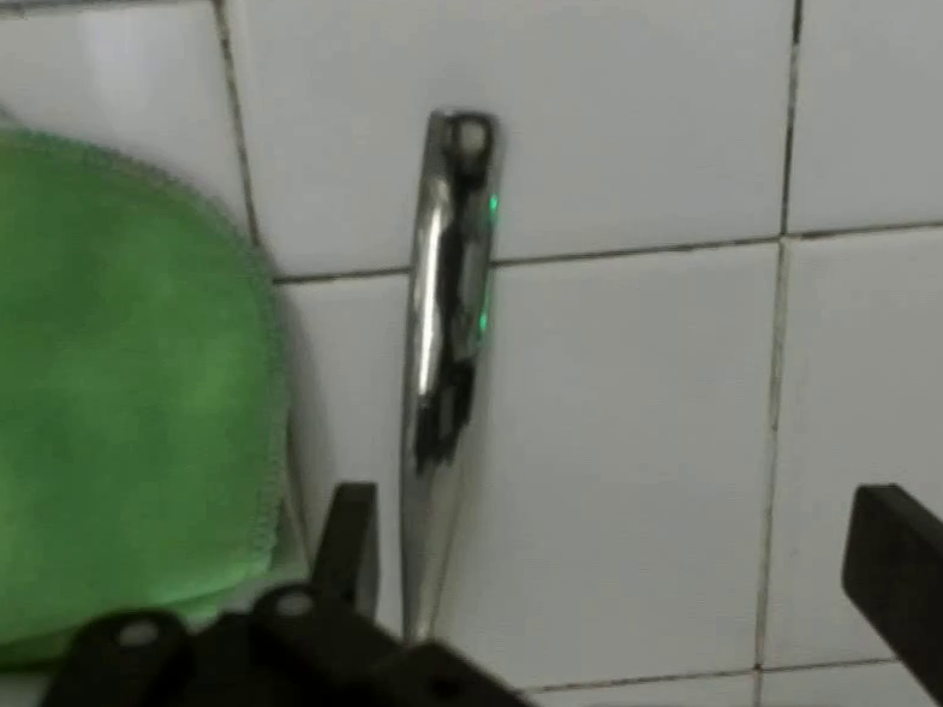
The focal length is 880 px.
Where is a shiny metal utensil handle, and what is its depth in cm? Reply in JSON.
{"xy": [447, 296], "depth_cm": 18.5}
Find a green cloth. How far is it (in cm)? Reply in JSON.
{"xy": [28, 379], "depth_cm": 17.2}
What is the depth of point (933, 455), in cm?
20.7
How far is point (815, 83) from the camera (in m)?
0.176
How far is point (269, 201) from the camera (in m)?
0.180
